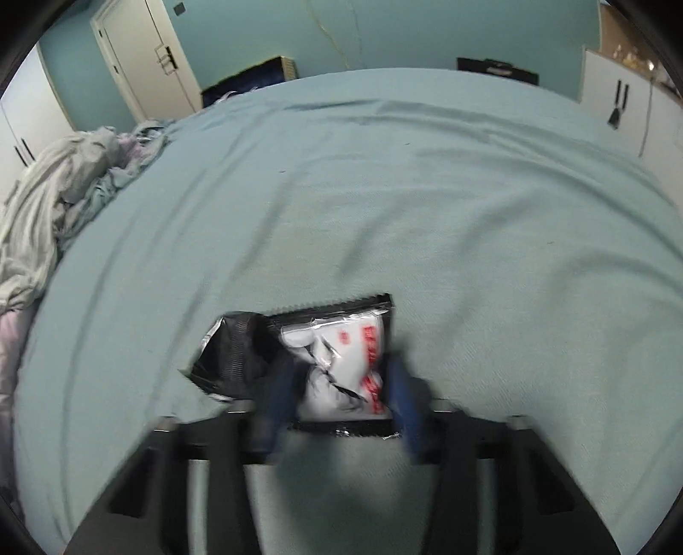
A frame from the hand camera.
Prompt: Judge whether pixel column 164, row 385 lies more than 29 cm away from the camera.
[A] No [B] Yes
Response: A

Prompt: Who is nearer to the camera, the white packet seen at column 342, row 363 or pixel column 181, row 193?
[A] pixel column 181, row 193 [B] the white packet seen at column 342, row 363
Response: B

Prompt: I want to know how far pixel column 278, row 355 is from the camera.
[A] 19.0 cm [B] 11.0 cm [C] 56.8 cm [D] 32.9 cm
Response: B

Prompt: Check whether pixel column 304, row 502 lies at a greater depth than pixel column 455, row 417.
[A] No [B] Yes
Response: B

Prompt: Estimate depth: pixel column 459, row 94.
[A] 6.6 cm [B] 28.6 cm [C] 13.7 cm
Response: B

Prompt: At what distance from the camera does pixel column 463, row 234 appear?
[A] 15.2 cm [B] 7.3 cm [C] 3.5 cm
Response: A

